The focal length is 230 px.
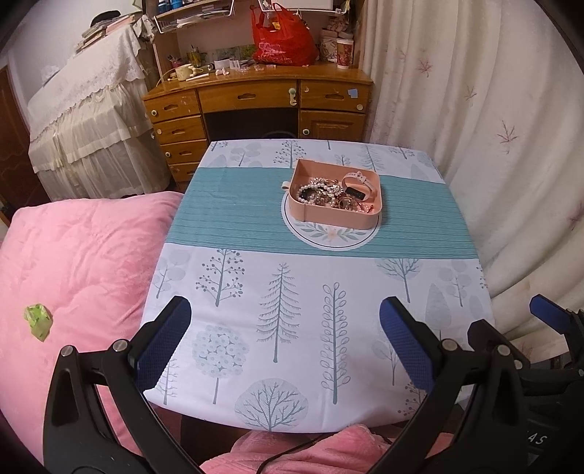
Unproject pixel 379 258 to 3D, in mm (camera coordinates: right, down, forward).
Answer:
(172, 52, 385)

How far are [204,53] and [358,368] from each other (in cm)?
182.1

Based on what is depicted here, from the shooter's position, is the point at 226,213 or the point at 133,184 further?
the point at 133,184

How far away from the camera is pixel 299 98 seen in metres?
0.962

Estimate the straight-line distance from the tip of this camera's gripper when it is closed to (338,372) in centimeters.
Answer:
23.8

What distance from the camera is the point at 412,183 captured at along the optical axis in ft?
1.655

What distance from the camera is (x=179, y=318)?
94 mm

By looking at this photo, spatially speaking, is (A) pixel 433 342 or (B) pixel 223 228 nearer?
(A) pixel 433 342

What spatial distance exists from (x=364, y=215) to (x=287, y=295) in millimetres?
195

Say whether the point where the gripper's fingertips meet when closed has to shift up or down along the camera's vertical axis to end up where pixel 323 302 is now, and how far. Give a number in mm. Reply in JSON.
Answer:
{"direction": "down", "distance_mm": 81}

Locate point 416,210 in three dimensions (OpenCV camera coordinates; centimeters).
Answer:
(29.7, -4.3, 45.0)

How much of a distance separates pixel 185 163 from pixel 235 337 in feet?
4.206

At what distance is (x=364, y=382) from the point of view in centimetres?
26.1

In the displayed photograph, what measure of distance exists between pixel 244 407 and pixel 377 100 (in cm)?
119.2

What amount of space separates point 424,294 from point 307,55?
4.047 feet

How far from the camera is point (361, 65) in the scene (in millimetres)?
966

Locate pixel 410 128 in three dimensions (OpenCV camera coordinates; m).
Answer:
(0.465, -0.381, 0.683)

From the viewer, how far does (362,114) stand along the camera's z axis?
1007 mm

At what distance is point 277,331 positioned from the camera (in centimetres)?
31.5

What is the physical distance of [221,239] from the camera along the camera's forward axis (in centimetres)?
41.8

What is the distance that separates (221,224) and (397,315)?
397 mm

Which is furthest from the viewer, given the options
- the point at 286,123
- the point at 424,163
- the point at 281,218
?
the point at 286,123

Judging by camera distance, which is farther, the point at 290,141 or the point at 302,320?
the point at 290,141

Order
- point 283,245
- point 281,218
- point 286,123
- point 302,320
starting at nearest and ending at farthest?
1. point 302,320
2. point 283,245
3. point 281,218
4. point 286,123

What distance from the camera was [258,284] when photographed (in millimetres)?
363

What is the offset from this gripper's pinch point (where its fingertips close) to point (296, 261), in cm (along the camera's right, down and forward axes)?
(1.7, 2.1, 25.6)

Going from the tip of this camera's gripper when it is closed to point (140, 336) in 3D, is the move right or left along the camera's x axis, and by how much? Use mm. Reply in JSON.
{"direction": "left", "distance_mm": 59}
